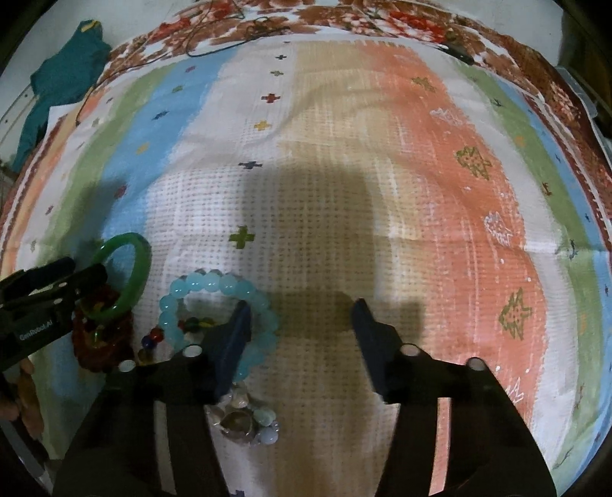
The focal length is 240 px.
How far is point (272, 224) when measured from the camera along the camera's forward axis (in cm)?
14.2

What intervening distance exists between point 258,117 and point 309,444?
0.250 m

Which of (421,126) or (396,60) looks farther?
(396,60)

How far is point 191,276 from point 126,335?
6.9 centimetres

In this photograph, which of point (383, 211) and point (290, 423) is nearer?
point (290, 423)

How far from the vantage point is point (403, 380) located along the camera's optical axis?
0.064 metres

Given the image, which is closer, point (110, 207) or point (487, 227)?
point (487, 227)

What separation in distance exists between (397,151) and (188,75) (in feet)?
1.064

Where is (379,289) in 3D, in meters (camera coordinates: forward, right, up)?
(0.126, 0.041, -0.022)

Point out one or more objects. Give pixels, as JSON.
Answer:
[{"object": "pale blue beaded bracelet", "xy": [214, 321]}]

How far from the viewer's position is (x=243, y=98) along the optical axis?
0.208 m

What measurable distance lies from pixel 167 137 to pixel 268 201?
15.2 cm

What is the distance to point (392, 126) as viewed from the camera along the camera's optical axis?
17.7cm

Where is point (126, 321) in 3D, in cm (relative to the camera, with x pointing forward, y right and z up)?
(12.2, -12.3, -4.9)

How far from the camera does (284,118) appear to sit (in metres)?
0.186

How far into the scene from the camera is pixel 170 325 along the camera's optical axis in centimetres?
11.7

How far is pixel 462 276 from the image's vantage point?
0.126 meters

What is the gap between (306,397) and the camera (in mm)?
106
